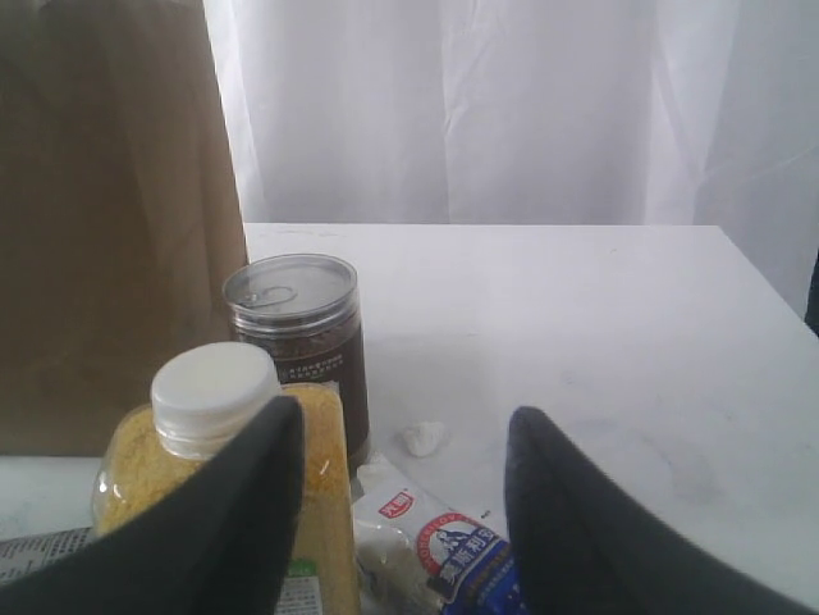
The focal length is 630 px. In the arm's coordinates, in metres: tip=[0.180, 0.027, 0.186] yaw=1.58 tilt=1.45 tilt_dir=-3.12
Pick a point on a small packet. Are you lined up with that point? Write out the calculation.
Small packet: at (442, 552)
Going straight down, the gripper lands: below the picture
Offset right in the picture ≈ 0.003 m
Offset up in the picture ≈ 0.098 m
Picture right, in the arm's axes = (cos(yaw), sin(yaw)) = (cos(1.58), sin(1.58)) = (-0.009, 1.000)
Picture up, in the arm's axes = (-sin(yaw), cos(yaw)) = (-1.000, -0.009)
Move = offset right · picture right + offset up · picture up = 0.003 · (-0.009, 1.000) + 0.098 · (-1.000, -0.009) = (-0.098, 0.002) m
Target = tip + move = (0.180, 0.027) + (-0.098, 0.002) = (0.082, 0.029) m
Length of the move = √((-0.098)² + 0.002²) = 0.098 m
Lined up (within 0.02 m)? 0.098 ≥ 0.02, so no
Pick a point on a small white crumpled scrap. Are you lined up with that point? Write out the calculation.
Small white crumpled scrap: at (425, 437)
Going straight down, the gripper lands: below the picture
Offset right in the picture ≈ -0.004 m
Offset up in the picture ≈ 0.222 m
Picture right, in the arm's axes = (cos(yaw), sin(yaw)) = (cos(1.58), sin(1.58)) = (-0.009, 1.000)
Picture up, in the arm's axes = (-sin(yaw), cos(yaw)) = (-1.000, -0.009)
Move = offset right · picture right + offset up · picture up = -0.004 · (-0.009, 1.000) + 0.222 · (-1.000, -0.009) = (-0.222, -0.006) m
Target = tip + move = (0.180, 0.027) + (-0.222, -0.006) = (-0.042, 0.021) m
Length of the move = √((-0.222)² + (-0.006)²) = 0.222 m
Lined up (within 0.02 m)? 0.222 ≥ 0.02, so no
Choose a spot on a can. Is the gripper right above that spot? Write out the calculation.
Can: at (298, 340)
Going straight down, the gripper lands: below the picture
Offset right in the picture ≈ -0.062 m
Offset up in the picture ≈ 0.182 m
Picture right, in the arm's axes = (cos(yaw), sin(yaw)) = (cos(1.58), sin(1.58)) = (-0.009, 1.000)
Picture up, in the arm's axes = (-sin(yaw), cos(yaw)) = (-1.000, -0.009)
Move = offset right · picture right + offset up · picture up = -0.062 · (-0.009, 1.000) + 0.182 · (-1.000, -0.009) = (-0.181, -0.064) m
Target = tip + move = (0.180, 0.027) + (-0.181, -0.064) = (-0.001, -0.037) m
Length of the move = √((-0.181)² + (-0.064)²) = 0.192 m
Lined up (within 0.02 m)? 0.192 ≥ 0.02, so no
